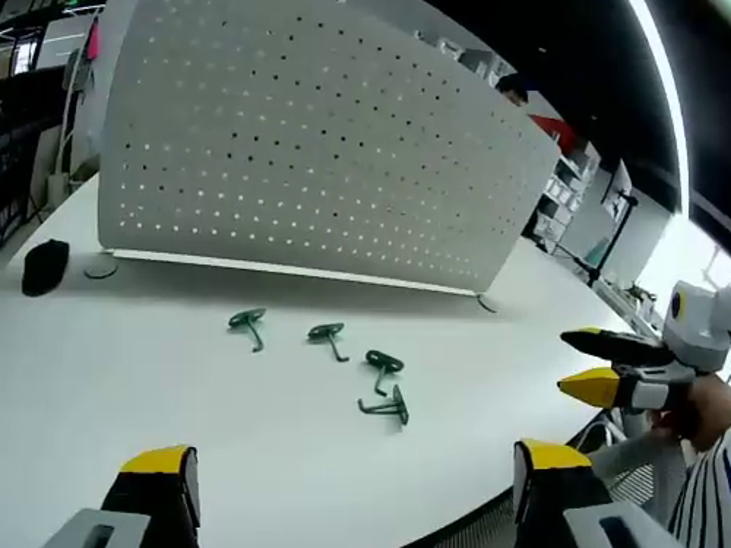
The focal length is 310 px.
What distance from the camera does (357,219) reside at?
1.437ft

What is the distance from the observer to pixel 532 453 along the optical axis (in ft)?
0.265

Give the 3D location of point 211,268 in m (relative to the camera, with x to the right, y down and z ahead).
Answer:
(-0.207, -0.011, 0.381)

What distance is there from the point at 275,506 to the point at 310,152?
14.47 inches

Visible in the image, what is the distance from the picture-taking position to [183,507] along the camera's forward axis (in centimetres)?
5.2

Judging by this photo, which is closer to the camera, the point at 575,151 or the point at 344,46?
the point at 344,46

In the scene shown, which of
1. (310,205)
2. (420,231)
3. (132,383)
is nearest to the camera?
(132,383)

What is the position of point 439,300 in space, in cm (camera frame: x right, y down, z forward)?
(13.5, 4.7, 55.3)

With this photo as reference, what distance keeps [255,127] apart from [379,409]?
338mm

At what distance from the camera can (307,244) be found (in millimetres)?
430

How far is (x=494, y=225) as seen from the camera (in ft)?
1.795

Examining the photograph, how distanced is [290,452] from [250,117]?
0.344m

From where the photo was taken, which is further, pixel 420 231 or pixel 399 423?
pixel 420 231

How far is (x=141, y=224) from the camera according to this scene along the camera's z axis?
1.035 feet

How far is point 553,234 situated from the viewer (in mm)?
3968

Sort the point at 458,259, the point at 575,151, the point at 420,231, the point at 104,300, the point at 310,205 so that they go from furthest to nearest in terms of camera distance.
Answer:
1. the point at 575,151
2. the point at 458,259
3. the point at 420,231
4. the point at 310,205
5. the point at 104,300

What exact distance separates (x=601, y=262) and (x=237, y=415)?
2.286 meters

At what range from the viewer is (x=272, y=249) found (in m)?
0.413

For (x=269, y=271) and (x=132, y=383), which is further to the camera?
(x=269, y=271)

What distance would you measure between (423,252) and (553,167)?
0.338 meters

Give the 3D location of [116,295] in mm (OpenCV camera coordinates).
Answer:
(-283, 17, 268)

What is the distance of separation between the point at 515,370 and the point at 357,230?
0.336 meters

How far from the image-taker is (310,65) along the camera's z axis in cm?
29.4
